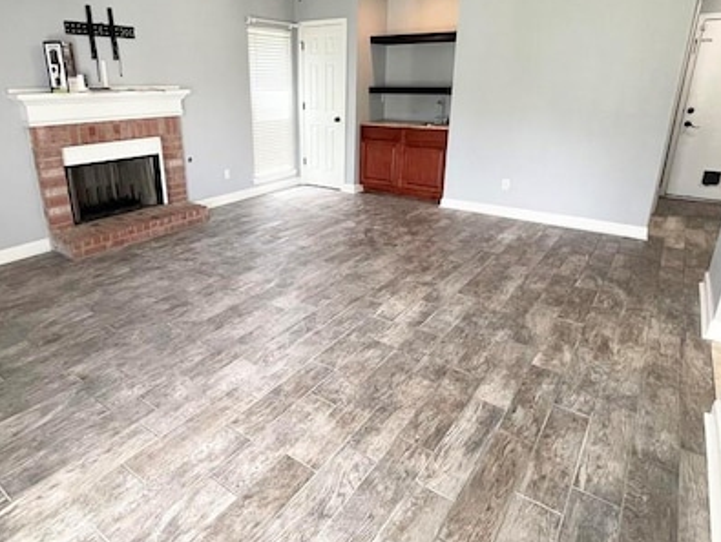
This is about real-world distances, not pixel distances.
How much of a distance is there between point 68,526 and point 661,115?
197 inches

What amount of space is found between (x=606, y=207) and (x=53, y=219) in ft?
16.8

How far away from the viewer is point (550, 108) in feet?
15.2

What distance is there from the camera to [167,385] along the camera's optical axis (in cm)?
228

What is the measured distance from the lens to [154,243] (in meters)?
4.12

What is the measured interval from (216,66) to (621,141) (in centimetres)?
417

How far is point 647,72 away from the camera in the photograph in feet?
13.6

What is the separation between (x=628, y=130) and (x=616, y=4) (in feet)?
3.60

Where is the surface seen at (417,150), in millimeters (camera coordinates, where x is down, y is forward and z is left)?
(-1497, 5643, -653)

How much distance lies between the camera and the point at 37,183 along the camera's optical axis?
3.65m

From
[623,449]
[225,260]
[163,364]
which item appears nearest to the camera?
[623,449]

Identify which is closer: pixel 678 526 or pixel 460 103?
pixel 678 526

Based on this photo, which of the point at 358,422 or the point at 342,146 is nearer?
the point at 358,422

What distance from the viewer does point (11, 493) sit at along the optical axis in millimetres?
1670

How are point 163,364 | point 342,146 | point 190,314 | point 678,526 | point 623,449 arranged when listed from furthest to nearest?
point 342,146
point 190,314
point 163,364
point 623,449
point 678,526

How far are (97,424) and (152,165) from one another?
10.6 feet

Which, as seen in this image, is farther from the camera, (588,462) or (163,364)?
(163,364)

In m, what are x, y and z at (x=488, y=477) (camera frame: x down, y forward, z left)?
(0.78, 1.90, -0.47)

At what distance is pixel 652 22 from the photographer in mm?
4027

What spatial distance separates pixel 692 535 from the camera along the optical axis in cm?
172

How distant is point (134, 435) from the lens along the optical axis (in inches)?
77.8

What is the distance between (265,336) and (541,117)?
3.62m

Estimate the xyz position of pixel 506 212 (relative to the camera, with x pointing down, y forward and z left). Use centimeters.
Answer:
(-67, 520, -156)
